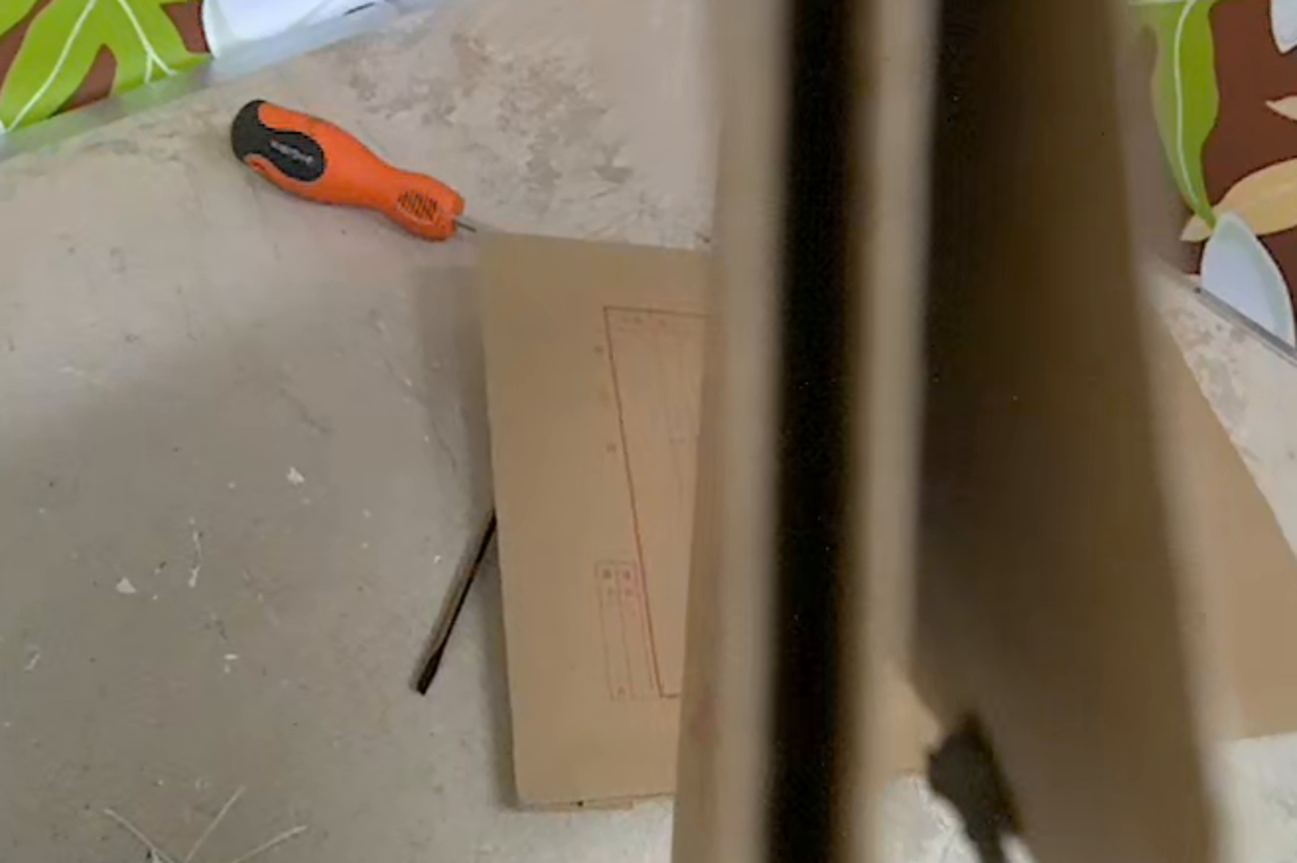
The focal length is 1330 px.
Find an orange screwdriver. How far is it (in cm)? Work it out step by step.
Location: (308, 154)
Edges: (232, 129), (460, 210)
Apparent size = √((460 - 232)² + (210 - 129)²) = 242 px
Physical size ≈ 10.8 cm
Distance from the camera = focal length · physical size / apparent size = 1330 · 10.8 / 242 = 59.4 cm
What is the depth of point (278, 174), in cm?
60.3
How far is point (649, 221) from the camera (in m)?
0.65
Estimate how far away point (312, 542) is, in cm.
49.0
